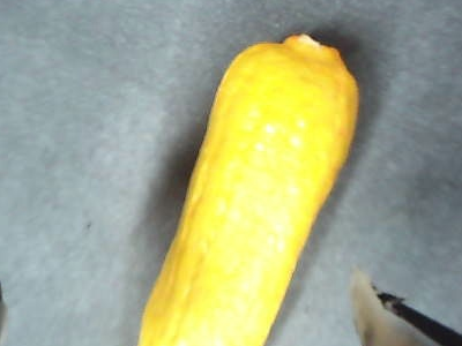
### Left of the end effector or right of it, where's the corn at (250, 231)?
right

